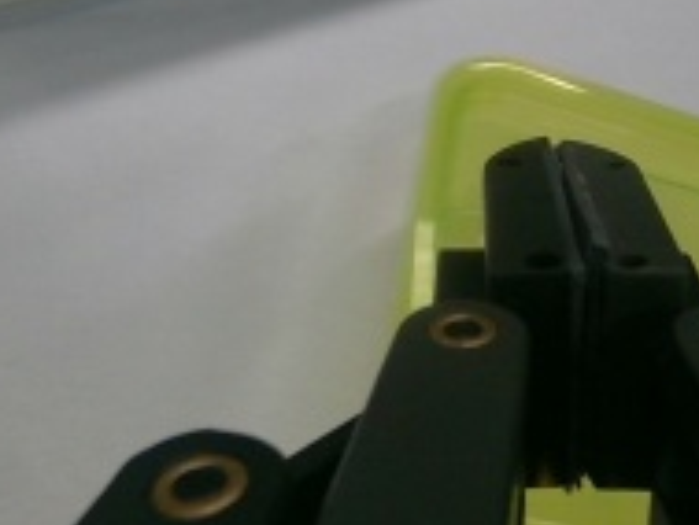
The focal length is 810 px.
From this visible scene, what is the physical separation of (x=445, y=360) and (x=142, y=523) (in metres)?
0.03

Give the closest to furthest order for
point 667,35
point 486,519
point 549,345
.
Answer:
point 486,519
point 549,345
point 667,35

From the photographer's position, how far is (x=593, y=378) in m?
0.08

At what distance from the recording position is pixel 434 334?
7.7 centimetres

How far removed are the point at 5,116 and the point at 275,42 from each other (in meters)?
0.09

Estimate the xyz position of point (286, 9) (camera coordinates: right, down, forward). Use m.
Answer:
(-0.021, -0.090, 0.291)

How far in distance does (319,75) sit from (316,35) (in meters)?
0.02

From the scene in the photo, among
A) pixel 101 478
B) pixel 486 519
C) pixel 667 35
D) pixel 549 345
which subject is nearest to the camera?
pixel 486 519

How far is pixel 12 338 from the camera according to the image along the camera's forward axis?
8.14 inches

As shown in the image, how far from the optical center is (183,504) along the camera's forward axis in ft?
0.21

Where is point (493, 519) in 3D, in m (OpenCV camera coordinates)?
(0.010, 0.018, 0.055)

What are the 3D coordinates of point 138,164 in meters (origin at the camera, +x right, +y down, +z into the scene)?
(-0.058, -0.028, 0.241)

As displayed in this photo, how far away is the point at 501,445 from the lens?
0.06 meters

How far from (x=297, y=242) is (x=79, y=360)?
0.209ft

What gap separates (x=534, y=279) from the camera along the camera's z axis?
0.268 ft

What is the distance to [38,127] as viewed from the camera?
24.2 cm

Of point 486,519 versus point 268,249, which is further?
point 268,249

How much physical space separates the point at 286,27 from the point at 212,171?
2.83 inches

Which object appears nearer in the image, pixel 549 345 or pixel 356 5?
pixel 549 345

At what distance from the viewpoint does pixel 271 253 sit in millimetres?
232

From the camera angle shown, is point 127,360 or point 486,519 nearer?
point 486,519

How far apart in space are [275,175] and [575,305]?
0.573 ft

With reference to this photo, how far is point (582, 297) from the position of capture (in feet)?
0.27
